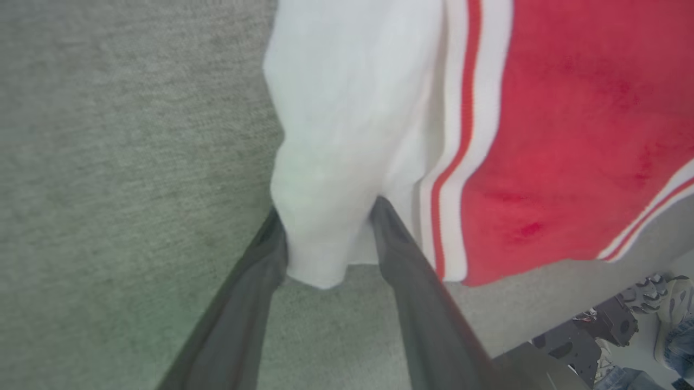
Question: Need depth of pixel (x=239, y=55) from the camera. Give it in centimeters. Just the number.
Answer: 7.7

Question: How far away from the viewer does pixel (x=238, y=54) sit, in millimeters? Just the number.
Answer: 77

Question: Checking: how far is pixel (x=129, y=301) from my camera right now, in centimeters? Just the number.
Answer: 8.5

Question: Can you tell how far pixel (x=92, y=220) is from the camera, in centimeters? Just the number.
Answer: 7.8

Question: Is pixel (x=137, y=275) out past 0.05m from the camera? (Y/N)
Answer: Y

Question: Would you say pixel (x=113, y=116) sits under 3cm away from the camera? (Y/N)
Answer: N

